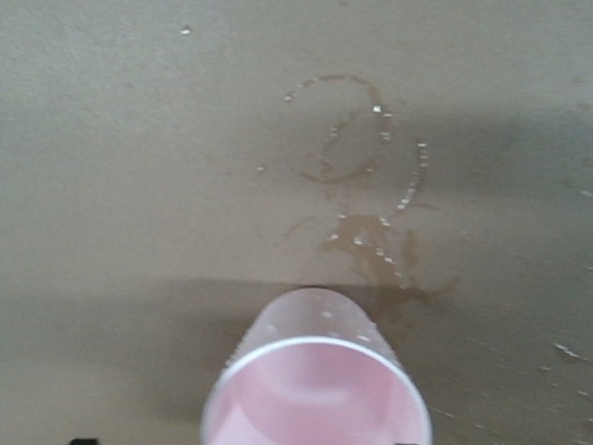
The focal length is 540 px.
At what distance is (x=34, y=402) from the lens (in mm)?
265

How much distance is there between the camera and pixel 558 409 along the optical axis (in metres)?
0.26

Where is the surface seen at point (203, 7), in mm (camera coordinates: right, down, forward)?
(-38, -87, 227)

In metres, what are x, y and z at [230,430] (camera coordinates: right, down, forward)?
(-0.025, 0.081, 0.203)

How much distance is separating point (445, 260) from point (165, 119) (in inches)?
5.48

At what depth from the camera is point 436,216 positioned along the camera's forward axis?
24.3 cm

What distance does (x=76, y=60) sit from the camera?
0.23 meters

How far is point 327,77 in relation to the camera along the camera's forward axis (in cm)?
23.2

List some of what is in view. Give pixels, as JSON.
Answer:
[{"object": "cup", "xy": [314, 413]}]

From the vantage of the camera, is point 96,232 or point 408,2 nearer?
point 408,2

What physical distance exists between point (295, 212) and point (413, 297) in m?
0.07

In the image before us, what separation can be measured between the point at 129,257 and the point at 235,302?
0.175 feet

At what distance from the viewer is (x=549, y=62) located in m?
0.23

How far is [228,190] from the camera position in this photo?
0.24 m

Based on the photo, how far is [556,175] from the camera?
0.24m

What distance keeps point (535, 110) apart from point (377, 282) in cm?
9.9

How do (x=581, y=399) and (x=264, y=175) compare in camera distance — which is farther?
(x=581, y=399)
